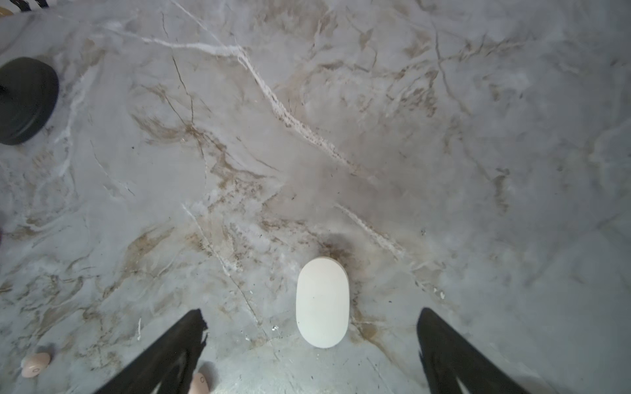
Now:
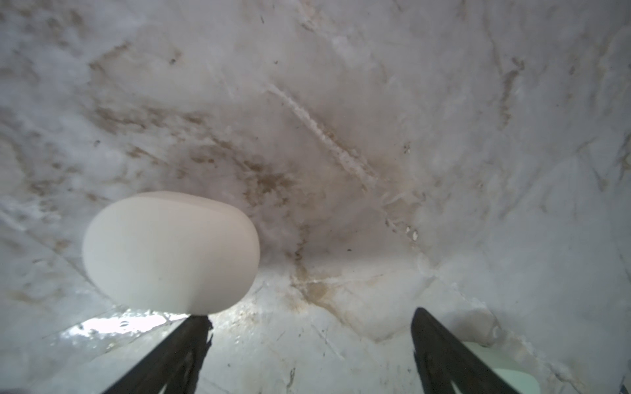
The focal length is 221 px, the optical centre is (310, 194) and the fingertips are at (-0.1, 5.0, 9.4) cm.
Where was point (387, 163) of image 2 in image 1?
[410, 242]
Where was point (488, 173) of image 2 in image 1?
[500, 248]
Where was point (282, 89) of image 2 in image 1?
[342, 205]
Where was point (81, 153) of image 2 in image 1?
[254, 240]
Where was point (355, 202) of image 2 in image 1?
[390, 267]
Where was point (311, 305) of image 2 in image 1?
[365, 341]
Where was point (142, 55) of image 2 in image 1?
[281, 197]
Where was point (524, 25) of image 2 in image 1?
[499, 148]
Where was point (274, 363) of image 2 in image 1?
[342, 384]
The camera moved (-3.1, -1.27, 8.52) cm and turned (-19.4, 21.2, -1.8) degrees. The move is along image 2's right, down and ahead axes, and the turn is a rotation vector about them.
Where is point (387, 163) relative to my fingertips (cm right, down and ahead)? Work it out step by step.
In image 1: (410, 242)
Lens distortion: small
With the camera's turn undone = (410, 242) rotated by (19.4, -21.2, 1.8) degrees = (320, 166)
Disparity in x = 320 - 387 = -67 px
Pixels from centre = 320 - 310 = 10 px
Depth = (focal length × move right - pixels from centre × move ahead) / disparity = (221 × (-3.1) - 10 × 8.52) / (-67) = (-685.1 - 85.2) / (-67) = -770.3 / (-67) = 11.5 cm
Right of the camera = (x - centre x) × depth / focal length = (387 - 310) × 11.5 / 221 = 4.0 cm
Down from the camera = (y - centre y) × depth / focal length = (163 - 194) × 11.5 / 221 = -1.6 cm
Offset = (right, down, depth) - fingertips = (4.0, -1.6, 11.5) - (-0.1, 5.0, 9.4) = (4.1, -6.6, 2.1) cm
Would closing now pinch that exact spot? no
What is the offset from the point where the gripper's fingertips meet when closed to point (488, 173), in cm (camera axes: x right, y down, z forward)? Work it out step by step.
In image 1: (500, 248)
Lens distortion: small
With the camera's turn undone = (500, 248) rotated by (19.4, -21.2, 1.8) degrees = (385, 172)
Disparity in x = 385 - 488 = -103 px
Pixels from centre = 385 - 310 = 75 px
Depth = (focal length × move right - pixels from centre × move ahead) / disparity = (221 × (-3.1) - 75 × 8.52) / (-103) = (-685.1 - 639) / (-103) = -1324.1 / (-103) = 12.9 cm
Right of the camera = (x - centre x) × depth / focal length = (488 - 310) × 12.9 / 221 = 10.4 cm
Down from the camera = (y - centre y) × depth / focal length = (173 - 194) × 12.9 / 221 = -1.2 cm
Offset = (right, down, depth) - fingertips = (10.4, -1.2, 12.9) - (-0.1, 5.0, 9.4) = (10.5, -6.2, 3.5) cm
Would closing now pinch that exact spot? no
